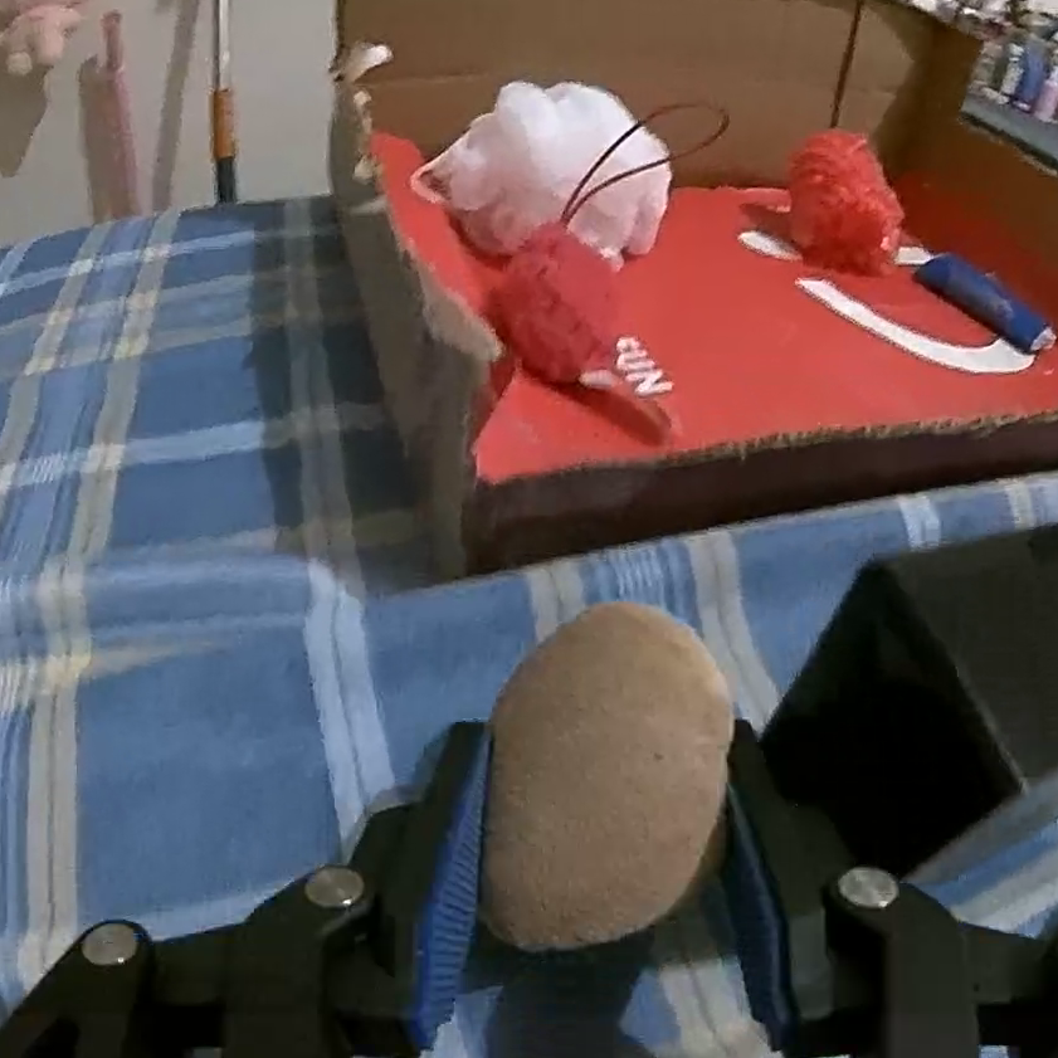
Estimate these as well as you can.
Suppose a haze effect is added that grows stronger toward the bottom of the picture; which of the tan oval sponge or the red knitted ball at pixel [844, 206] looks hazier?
The tan oval sponge
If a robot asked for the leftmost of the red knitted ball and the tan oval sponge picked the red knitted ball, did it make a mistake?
Yes
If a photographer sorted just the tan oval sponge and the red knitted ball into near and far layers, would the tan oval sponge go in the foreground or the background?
The foreground
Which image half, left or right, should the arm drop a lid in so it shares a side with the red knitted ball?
Right
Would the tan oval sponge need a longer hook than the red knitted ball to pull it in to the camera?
No
